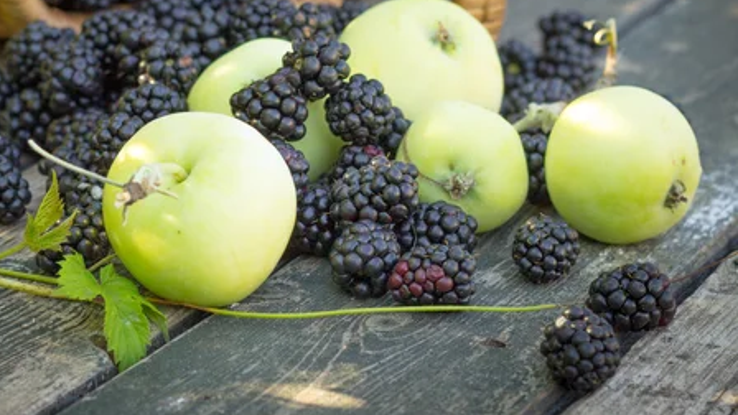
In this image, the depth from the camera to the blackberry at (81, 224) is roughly 55.3 centimetres.
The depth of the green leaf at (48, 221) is 53.0 centimetres.
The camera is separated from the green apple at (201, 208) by 51.5 centimetres.
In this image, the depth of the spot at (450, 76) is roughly 60.4 centimetres.
